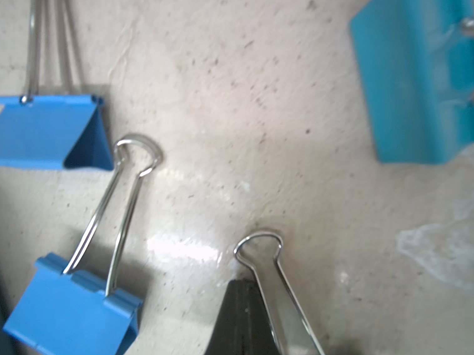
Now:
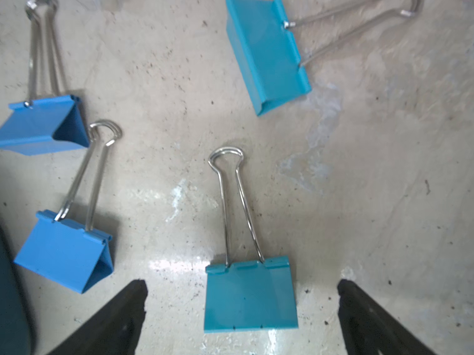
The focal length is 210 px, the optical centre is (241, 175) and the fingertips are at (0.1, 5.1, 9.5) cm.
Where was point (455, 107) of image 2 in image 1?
out of view
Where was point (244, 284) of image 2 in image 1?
out of view
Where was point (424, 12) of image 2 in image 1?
out of view
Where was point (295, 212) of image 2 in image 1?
[413, 304]
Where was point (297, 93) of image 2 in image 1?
[467, 141]
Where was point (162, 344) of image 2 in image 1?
out of view
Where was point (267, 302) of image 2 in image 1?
out of view
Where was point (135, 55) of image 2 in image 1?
[192, 43]
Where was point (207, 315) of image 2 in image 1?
out of view
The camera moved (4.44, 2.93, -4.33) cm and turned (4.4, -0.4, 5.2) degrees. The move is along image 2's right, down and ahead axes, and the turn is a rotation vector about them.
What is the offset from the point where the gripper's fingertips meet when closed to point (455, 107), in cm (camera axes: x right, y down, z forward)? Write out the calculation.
In image 1: out of view, so can't triangulate
Depth by eye ≈ 10.9 cm
Right of the camera ≈ 11.2 cm
Down from the camera ≈ -3.3 cm
From the fingertips = (right, down, depth) − fingertips = (11.2, -3.3, 10.9) − (0.1, 5.1, 9.5) = (11.1, -8.4, 1.4) cm
Between the fingers? no
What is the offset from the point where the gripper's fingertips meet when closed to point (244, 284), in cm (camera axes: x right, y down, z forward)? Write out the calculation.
In image 1: out of view, so can't triangulate
Depth by eye ≈ 12.2 cm
Right of the camera ≈ 0.2 cm
Down from the camera ≈ 5.9 cm
From the fingertips = (right, down, depth) − fingertips = (0.2, 5.9, 12.2) − (0.1, 5.1, 9.5) = (0.1, 0.8, 2.7) cm
Between the fingers? no
